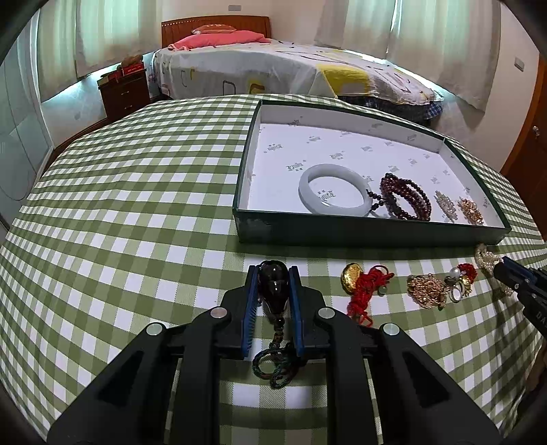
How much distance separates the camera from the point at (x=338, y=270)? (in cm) 14.0 centimetres.
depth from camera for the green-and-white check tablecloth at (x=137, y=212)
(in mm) 163 millimetres.
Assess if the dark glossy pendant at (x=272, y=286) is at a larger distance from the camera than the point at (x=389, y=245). No.
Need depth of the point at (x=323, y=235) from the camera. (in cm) 13.9 centimetres.
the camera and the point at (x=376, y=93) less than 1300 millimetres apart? Yes.
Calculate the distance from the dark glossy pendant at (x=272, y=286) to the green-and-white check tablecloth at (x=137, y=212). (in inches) 5.6 inches.
